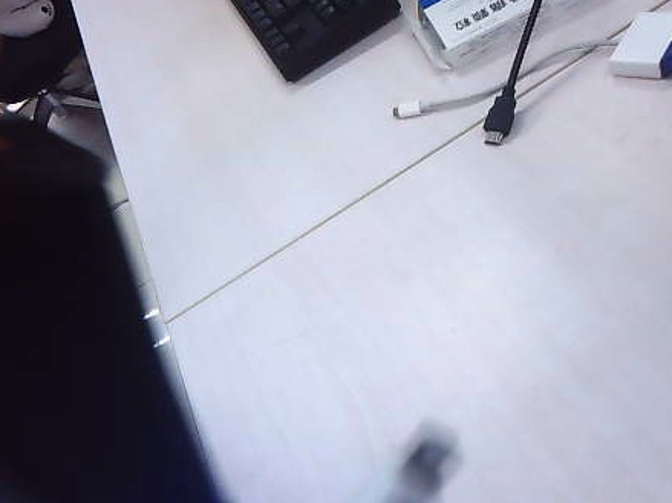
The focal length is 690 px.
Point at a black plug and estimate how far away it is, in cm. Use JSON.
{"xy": [498, 126], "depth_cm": 54.1}
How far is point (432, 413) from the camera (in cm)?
42.6
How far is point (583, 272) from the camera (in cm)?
44.7
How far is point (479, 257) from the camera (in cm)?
48.4
